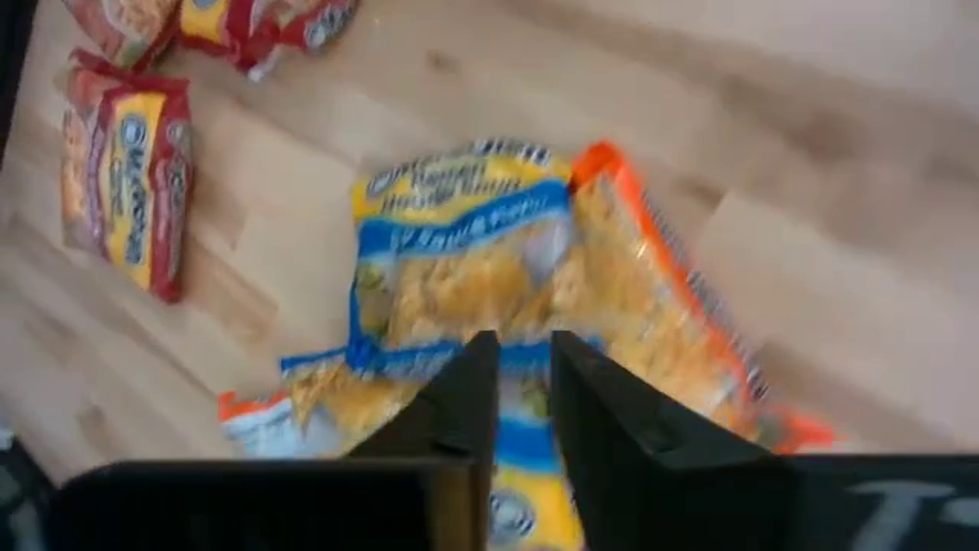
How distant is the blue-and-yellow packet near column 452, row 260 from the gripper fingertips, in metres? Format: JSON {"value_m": 0.098}
